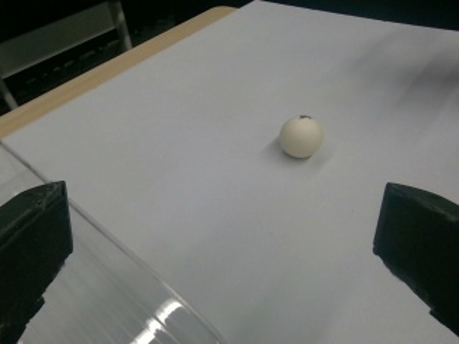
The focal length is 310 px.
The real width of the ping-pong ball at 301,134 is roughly 1.5 inches.
